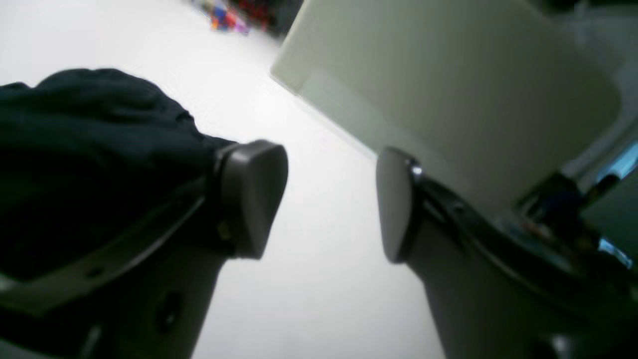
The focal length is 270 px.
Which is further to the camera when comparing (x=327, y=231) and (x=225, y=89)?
(x=225, y=89)

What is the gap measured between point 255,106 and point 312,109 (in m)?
0.183

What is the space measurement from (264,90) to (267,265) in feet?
1.430

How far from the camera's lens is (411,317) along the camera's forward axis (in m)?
0.335

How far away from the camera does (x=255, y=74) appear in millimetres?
657

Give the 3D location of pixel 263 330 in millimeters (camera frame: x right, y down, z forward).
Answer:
(-48, 130, 234)

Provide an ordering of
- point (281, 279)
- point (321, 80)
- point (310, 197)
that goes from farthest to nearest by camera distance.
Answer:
point (321, 80), point (310, 197), point (281, 279)

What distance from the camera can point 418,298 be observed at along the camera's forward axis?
1.204 feet

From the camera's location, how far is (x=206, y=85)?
1.611 feet

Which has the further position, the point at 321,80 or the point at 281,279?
the point at 321,80

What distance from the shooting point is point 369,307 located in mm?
312

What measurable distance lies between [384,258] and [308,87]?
0.483 metres

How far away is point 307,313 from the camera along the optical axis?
267 mm

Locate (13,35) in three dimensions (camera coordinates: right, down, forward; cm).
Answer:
(-38.4, -18.1, 33.3)

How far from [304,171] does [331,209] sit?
83mm

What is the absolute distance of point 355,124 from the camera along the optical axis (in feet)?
2.302

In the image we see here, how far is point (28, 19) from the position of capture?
368 mm

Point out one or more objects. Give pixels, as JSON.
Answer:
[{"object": "pale box", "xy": [448, 85]}, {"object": "shirt", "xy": [74, 149]}]
